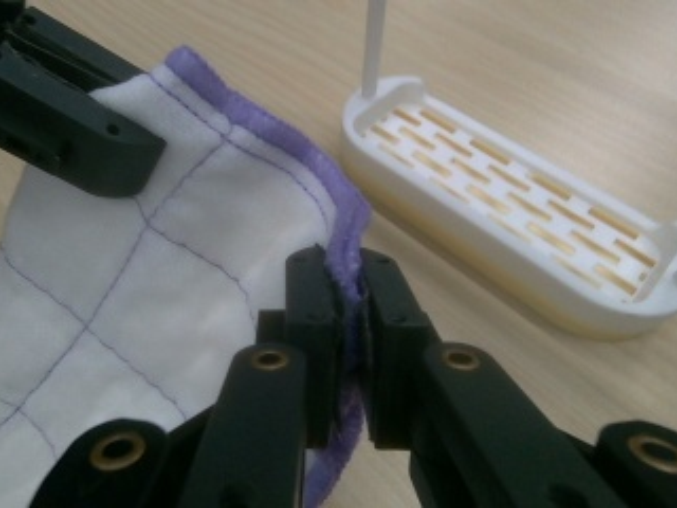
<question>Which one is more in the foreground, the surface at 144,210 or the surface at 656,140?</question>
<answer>I'd say the surface at 144,210.</answer>
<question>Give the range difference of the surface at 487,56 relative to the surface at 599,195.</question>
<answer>77 mm, approximately.</answer>
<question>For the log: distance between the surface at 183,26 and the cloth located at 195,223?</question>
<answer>About 251 mm, straight-line.</answer>
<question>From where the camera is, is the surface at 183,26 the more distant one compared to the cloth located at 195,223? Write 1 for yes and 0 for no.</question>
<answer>1</answer>
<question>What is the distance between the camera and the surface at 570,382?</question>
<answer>Maybe 188 mm.</answer>
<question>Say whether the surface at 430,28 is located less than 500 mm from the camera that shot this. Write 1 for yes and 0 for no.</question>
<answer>1</answer>
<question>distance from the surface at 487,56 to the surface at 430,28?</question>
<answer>Best guess: 44 mm.</answer>
